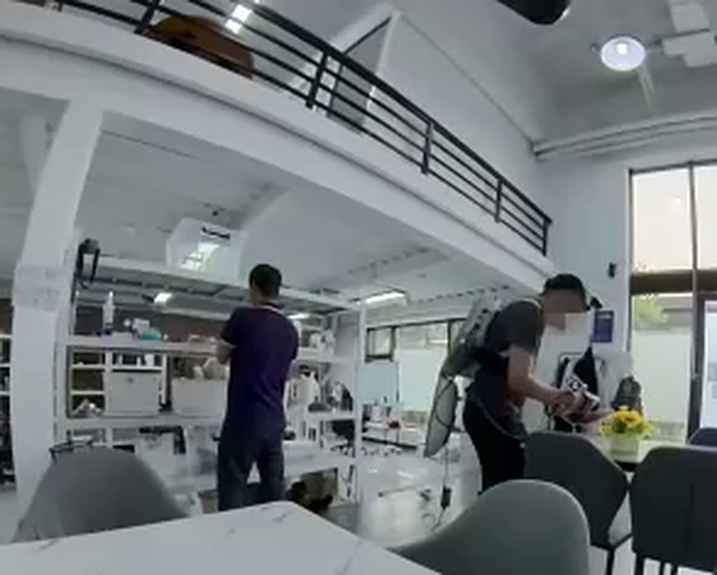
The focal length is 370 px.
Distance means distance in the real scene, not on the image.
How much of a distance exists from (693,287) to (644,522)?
389.1 cm

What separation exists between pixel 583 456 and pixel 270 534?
1.072 m

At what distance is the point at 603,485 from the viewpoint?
92.6cm

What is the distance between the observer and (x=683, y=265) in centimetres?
336.9

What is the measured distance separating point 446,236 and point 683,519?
12.333 ft

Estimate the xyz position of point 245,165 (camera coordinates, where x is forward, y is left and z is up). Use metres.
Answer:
(2.917, 0.830, 0.888)

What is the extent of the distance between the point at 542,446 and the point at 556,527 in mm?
751

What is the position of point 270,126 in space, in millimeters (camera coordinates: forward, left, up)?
(2881, 670, 1163)

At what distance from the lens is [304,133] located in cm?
301.4

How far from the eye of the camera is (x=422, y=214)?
12.933ft

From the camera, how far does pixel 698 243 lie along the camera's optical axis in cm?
335.6

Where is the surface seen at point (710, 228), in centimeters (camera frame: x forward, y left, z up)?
(328.0, -408.7, 107.2)

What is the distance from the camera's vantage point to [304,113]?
2.993m

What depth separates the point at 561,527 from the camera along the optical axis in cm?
48.3

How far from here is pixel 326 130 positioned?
312.9 centimetres

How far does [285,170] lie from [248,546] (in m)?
2.832

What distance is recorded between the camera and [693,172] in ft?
11.923
